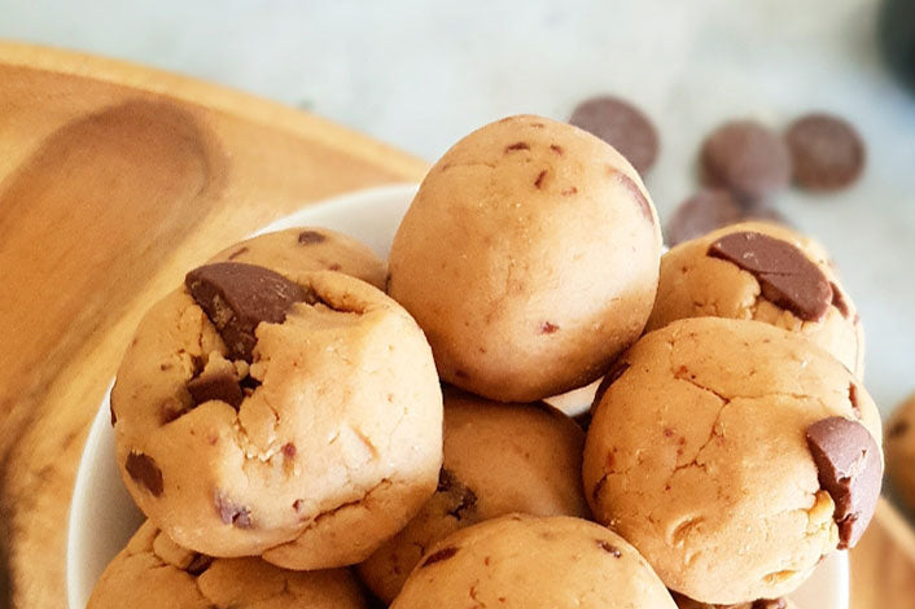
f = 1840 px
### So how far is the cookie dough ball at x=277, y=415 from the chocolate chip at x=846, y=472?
7.3 cm

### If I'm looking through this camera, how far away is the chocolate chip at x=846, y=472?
23.9 cm

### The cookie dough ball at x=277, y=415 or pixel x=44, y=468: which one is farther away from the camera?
pixel x=44, y=468

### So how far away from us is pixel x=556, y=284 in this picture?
24.9 cm

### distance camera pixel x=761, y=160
43.9 cm

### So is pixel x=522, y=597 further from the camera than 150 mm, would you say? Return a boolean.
true

